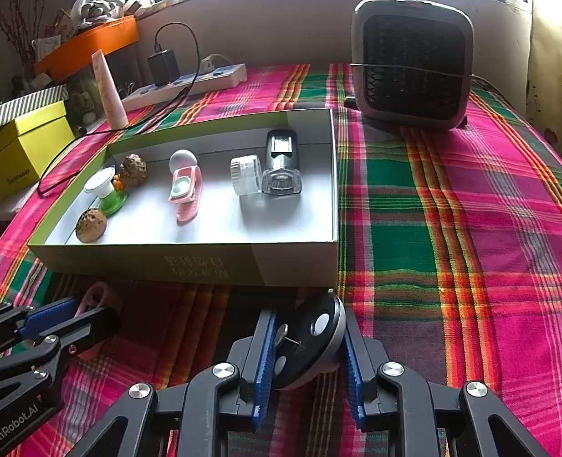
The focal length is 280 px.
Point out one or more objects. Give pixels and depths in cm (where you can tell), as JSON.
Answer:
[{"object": "grey fan heater", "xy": [413, 63], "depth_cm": 19.9}, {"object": "yellow box", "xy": [19, 149]}, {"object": "round black disc", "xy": [306, 346], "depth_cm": 9.5}]

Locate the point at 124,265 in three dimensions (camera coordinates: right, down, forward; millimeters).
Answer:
(-95, 21, 150)

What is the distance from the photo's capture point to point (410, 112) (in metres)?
0.23

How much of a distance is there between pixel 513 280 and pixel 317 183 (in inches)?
5.88

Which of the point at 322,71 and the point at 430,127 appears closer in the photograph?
the point at 430,127

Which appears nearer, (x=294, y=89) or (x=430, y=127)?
(x=430, y=127)

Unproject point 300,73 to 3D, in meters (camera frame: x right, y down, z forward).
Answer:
(0.029, -0.270, 0.433)

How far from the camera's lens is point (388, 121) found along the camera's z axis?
255 millimetres

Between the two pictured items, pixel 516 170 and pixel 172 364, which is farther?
pixel 516 170

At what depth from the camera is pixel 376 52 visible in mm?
207

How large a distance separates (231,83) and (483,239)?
420 mm

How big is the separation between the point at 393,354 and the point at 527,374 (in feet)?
0.25

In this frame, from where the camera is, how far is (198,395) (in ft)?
0.21

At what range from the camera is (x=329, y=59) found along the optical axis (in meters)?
0.51

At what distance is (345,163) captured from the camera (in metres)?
0.22

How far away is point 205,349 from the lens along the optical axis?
0.13 m

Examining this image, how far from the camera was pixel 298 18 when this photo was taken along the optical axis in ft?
1.53

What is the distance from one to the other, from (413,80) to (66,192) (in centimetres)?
33.6
